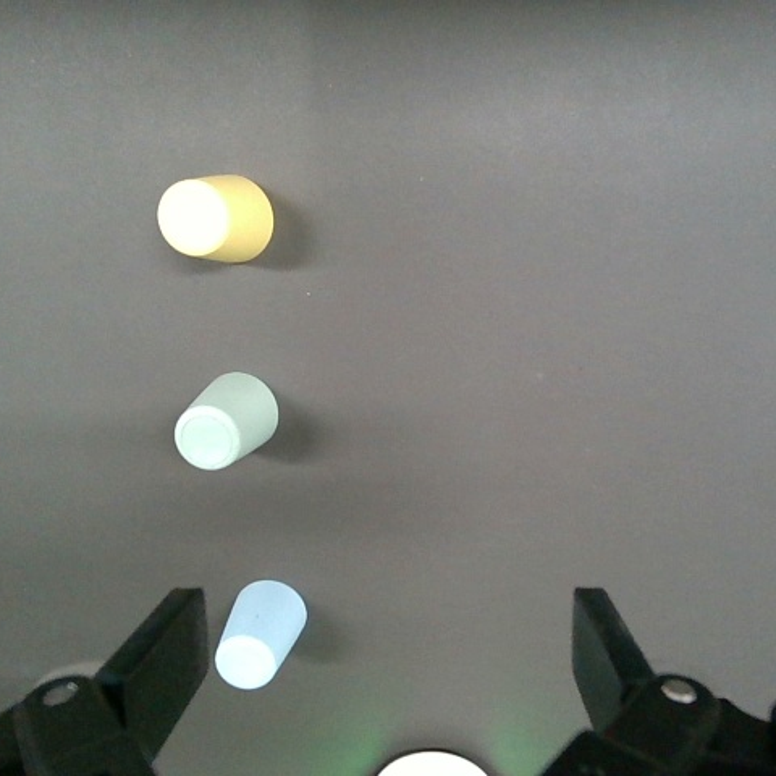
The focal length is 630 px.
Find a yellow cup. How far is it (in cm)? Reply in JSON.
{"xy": [217, 217], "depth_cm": 47.2}
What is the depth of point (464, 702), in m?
0.672
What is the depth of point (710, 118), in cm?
51.1
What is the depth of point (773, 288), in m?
0.544
